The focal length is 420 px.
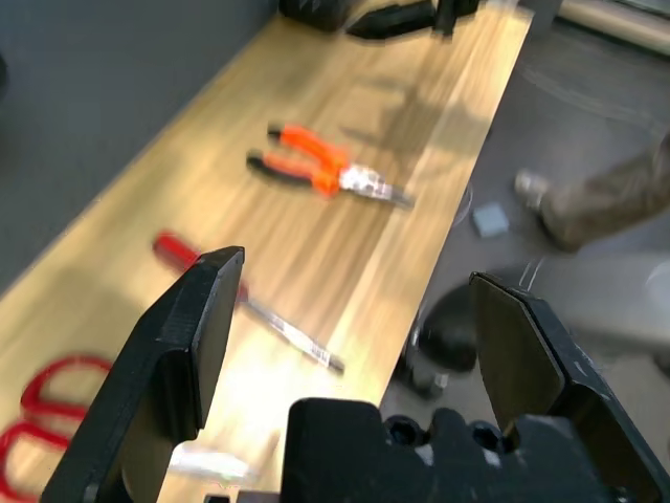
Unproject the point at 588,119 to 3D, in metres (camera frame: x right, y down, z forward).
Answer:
(0.793, -0.415, 1.258)

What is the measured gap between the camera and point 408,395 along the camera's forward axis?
2.751 ft

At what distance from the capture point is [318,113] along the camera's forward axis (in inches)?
16.92

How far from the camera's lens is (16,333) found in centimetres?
31.6

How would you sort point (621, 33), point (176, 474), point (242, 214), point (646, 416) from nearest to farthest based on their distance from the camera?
point (176, 474), point (242, 214), point (646, 416), point (621, 33)

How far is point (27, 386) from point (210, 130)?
0.881 feet

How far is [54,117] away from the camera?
288 mm

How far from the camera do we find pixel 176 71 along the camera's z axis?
386 mm

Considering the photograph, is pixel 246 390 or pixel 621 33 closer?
pixel 246 390

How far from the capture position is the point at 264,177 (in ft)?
1.274

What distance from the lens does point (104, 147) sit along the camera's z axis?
339mm

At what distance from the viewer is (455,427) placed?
2.41 inches

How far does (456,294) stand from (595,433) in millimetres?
543

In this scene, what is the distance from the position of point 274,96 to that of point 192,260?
0.703 ft

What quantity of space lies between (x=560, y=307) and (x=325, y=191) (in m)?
0.240

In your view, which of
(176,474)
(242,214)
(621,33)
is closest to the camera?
(176,474)

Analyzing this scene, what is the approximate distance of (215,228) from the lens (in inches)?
14.22

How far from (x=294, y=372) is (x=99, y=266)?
18.7 cm

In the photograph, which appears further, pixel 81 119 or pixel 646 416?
pixel 646 416

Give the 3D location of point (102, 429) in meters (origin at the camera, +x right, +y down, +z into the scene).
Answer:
(-0.037, 0.028, 0.066)

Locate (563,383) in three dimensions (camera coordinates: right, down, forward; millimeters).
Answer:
(44, 25, 78)

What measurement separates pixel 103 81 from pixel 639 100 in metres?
1.583

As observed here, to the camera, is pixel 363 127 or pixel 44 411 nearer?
pixel 44 411
